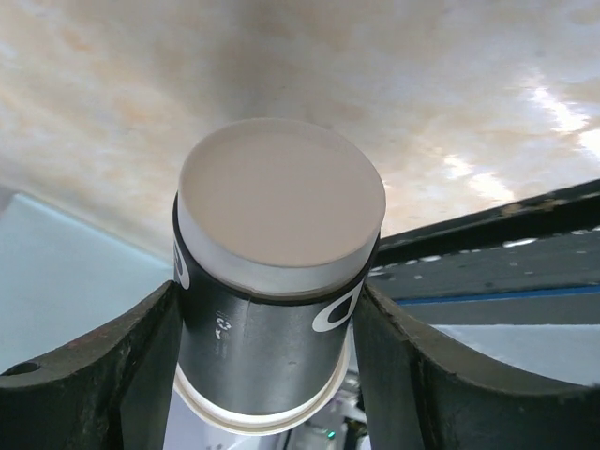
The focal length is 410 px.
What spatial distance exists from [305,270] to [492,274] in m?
0.214

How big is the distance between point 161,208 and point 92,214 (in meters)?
0.139

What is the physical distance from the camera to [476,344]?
0.425 m

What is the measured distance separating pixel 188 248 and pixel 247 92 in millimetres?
95

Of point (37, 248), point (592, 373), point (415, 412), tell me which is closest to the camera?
point (415, 412)

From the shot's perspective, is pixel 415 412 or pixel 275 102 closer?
pixel 415 412

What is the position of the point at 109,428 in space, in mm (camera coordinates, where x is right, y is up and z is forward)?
(-33, -36, 69)

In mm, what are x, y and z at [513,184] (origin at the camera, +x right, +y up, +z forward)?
(96, 18, 186)

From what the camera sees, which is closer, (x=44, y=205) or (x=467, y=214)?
(x=467, y=214)

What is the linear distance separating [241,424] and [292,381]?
0.041 m

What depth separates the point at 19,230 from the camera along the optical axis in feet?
1.434

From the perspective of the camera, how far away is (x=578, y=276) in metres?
0.240

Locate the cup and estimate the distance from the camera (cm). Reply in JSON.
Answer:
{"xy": [269, 318], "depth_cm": 11.3}

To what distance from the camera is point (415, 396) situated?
0.074 metres

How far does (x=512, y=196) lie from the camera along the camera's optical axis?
19.4 cm

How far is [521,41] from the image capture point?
12.4 centimetres

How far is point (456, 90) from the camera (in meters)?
0.147

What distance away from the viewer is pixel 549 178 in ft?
0.577
